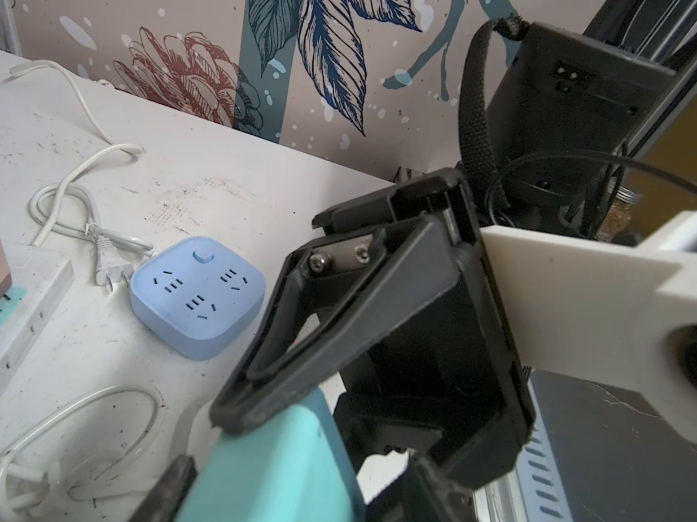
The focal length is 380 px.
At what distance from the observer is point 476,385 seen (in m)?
0.138

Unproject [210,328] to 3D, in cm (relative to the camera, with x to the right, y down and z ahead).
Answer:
(-11.1, 5.1, 29.3)

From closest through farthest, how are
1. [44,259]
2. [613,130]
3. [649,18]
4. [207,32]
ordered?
[613,130] → [649,18] → [44,259] → [207,32]

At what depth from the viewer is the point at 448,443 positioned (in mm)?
127

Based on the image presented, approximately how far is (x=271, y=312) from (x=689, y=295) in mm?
103

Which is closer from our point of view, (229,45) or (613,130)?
(613,130)

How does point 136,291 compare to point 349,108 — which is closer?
point 136,291

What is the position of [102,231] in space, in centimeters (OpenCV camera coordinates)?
(-23.4, -2.6, 33.4)

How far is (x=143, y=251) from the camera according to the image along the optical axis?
34.7 centimetres

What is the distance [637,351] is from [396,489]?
71mm

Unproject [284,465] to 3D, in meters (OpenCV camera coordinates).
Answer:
(-0.013, 0.037, 0.073)

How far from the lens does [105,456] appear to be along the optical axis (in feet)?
0.767

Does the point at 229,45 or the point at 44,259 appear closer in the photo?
the point at 44,259

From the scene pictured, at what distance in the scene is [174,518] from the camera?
72 mm

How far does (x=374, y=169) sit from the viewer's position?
26.86 inches

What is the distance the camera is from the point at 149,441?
24.5 centimetres

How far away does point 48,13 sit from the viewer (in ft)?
1.825

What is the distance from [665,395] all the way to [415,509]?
0.219ft

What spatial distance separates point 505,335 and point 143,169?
0.456 m

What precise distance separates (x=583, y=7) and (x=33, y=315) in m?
0.683

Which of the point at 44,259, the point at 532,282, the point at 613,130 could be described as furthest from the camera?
the point at 44,259

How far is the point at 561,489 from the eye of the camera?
0.339m

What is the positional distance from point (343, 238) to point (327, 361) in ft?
0.170
